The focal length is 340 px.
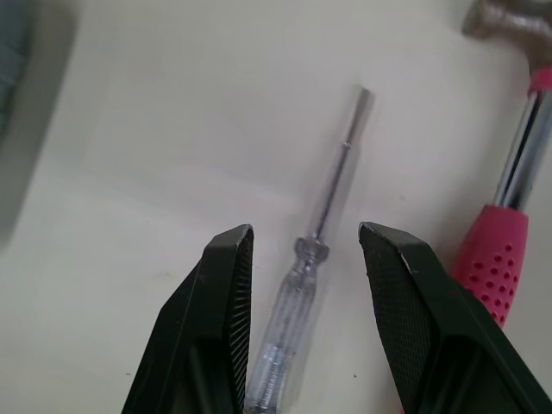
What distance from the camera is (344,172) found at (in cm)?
13.1

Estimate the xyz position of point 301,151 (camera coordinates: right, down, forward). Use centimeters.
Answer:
(0.9, -2.3, 13.3)

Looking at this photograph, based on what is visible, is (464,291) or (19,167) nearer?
(464,291)

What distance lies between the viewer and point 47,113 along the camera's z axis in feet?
0.457

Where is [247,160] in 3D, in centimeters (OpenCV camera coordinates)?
(-1.2, -1.9, 13.5)

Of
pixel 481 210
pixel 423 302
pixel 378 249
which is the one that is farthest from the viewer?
pixel 481 210

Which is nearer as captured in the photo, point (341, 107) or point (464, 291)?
point (464, 291)

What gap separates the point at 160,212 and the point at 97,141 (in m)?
0.040

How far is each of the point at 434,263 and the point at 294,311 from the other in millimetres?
70

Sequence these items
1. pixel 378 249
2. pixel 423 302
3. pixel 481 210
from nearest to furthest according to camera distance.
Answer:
pixel 423 302
pixel 378 249
pixel 481 210

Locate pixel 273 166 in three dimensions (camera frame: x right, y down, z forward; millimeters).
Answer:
(-2, -17, 134)

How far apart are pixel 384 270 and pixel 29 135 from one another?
0.148 metres

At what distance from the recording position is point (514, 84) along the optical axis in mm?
127

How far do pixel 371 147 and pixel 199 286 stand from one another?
0.296ft

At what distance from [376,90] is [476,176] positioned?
0.051 meters

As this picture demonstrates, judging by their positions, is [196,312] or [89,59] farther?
[89,59]

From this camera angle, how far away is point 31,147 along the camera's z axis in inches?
5.48

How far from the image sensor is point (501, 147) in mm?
127

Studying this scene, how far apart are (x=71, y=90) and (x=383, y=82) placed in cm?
12.8

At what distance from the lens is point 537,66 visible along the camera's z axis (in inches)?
4.83

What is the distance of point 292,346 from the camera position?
0.129 metres

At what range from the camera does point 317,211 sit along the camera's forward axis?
131 millimetres

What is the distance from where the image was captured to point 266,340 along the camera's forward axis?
13.1 cm
